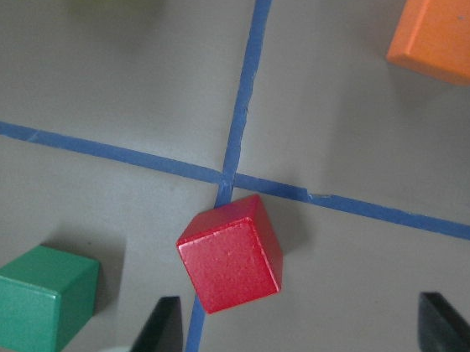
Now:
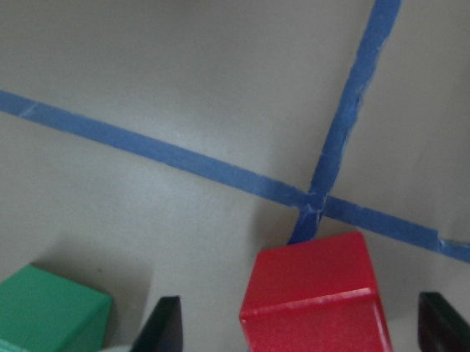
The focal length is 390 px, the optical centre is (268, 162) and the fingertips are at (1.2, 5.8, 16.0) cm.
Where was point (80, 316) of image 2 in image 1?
[78, 271]
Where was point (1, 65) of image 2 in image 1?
[12, 108]
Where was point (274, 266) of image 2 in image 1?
[202, 219]
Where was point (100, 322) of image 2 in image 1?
[92, 278]
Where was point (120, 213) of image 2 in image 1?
[100, 200]
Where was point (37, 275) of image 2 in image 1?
[45, 251]
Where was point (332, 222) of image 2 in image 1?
[240, 190]
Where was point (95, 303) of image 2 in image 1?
[87, 265]
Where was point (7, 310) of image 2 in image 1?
[28, 270]
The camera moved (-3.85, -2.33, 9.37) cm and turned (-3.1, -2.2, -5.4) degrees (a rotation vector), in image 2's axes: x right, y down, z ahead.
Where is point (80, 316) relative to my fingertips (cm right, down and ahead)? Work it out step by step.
In image 1: (78, 271)
Lens distortion: small
Without the rotation = (78, 271) rotated by (3.1, 2.2, 5.4) degrees = (90, 230)
Parallax in y = 230 − 316 = -86 px
Pixels from centre = 230 − 162 = 68 px
Depth = (focal length × move down − pixels from centre × move ahead) / parallax = (390 × (-2.33) − 68 × 9.37) / (-86) = (-908.7 − 637.16) / (-86) = -1545.86 / (-86) = 18.0 cm
Right of the camera = (x − centre x) × depth / focal length = (80 − 268) × 18.0 / 390 = -8.7 cm
Down from the camera = (y − centre y) × depth / focal length = (316 − 162) × 18.0 / 390 = 7.1 cm
From the fingertips = (right, down, depth) − fingertips = (-8.7, 7.1, 18.0) − (1.2, 5.8, 16.0) = (-9.9, 1.3, 2.0) cm
Between the fingers? no
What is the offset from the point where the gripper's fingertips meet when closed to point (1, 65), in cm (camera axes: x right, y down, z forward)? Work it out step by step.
In image 1: (12, 108)
Lens distortion: small
Without the rotation = (12, 108) rotated by (3.1, 2.2, 5.4) degrees = (37, 65)
Parallax in x = 37 − 1 = 36 px
Pixels from centre = 37 − 268 = -231 px
Depth = (focal length × move right − pixels from centre × move ahead) / parallax = (390 × (-3.85) − (-231) × 9.37) / 36 = (-1501.5 − (-2164.47)) / 36 = 662.97 / 36 = 18.4 cm
Right of the camera = (x − centre x) × depth / focal length = (1 − 268) × 18.4 / 390 = -12.6 cm
Down from the camera = (y − centre y) × depth / focal length = (65 − 162) × 18.4 / 390 = -4.6 cm
From the fingertips = (right, down, depth) − fingertips = (-12.6, -4.6, 18.4) − (1.2, 5.8, 16.0) = (-13.8, -10.4, 2.4) cm
Between the fingers? no
